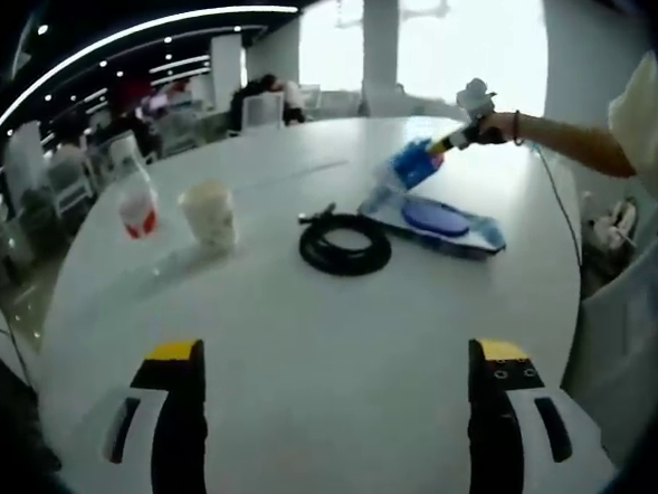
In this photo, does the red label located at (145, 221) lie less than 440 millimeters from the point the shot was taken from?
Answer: Yes.
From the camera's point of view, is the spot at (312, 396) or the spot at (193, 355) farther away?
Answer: spot at (312, 396)
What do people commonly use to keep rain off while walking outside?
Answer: An umbrella
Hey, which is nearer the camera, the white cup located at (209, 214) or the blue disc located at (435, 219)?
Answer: white cup
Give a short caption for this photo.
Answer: Gripper facing a white table with scattered items
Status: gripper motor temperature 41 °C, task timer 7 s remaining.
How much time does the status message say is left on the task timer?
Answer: The task timer has 7 s remaining.
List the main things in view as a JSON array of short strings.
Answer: ["white table", "coiled black cable", "pale cup", "clear bottle with red on it", "blue oval object", "blue package", "gripper jaws", "person's arm", "chairs", "windows"]
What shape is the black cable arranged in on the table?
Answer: A round coil
